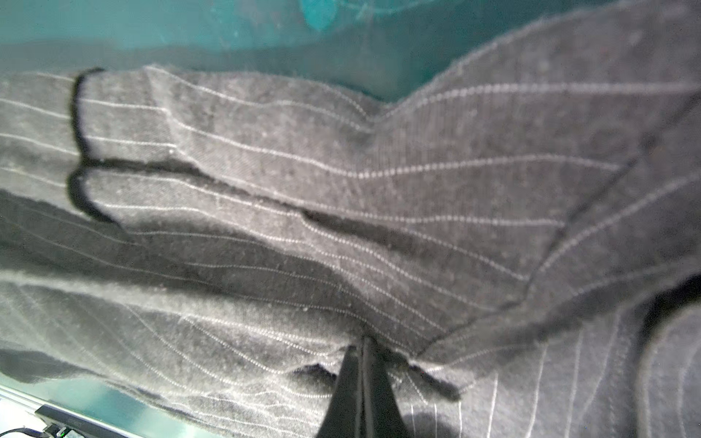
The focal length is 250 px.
camera to the surface at <513, 167> distance pls
A rough figure will do.
5 cm.
please estimate depth for the surface at <75, 249>
A rough figure will do.
11 cm.
Estimate the camera's range to the surface at <407, 296>. A rough figure will do.
8 cm.
Estimate the distance that separates the surface at <177, 351> and the surface at <513, 167>. A rough figure will do.
16 cm.
